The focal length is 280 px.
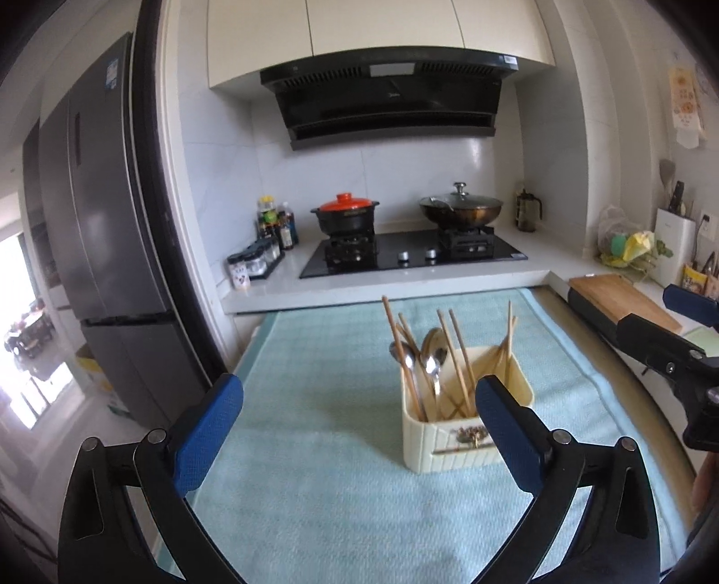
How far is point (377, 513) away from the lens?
0.278m

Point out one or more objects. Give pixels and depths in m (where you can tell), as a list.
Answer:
- teal mat (314, 382): 0.531 m
- dark fridge (103, 233)
- red-lidded pot (345, 215): 0.919 m
- lidded wok (461, 209): 0.830 m
- cream utensil holder (450, 438): 0.280 m
- black hob (409, 257): 0.912 m

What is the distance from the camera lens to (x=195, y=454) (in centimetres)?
6.6

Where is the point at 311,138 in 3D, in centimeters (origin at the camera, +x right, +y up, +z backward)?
(-19.8, 64.0, -102.8)

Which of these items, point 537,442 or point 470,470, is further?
point 470,470

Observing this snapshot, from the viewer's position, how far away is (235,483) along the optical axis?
12.77 inches

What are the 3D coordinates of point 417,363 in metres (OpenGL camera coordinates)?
(0.080, -0.098, -0.374)

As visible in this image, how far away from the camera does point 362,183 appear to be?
1200 mm

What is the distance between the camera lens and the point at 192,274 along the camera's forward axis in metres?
0.702

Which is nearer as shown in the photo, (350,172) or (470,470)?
(470,470)

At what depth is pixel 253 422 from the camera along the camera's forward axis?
44.1cm

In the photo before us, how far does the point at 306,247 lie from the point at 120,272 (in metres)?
0.790

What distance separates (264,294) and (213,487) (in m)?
0.577

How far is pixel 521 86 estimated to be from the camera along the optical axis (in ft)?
2.846

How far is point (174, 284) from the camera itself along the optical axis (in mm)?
720

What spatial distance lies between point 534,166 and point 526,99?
0.334 metres

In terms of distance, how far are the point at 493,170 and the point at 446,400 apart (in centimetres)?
117.1

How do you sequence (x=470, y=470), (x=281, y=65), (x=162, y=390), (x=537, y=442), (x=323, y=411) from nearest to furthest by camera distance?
(x=537, y=442), (x=470, y=470), (x=323, y=411), (x=281, y=65), (x=162, y=390)
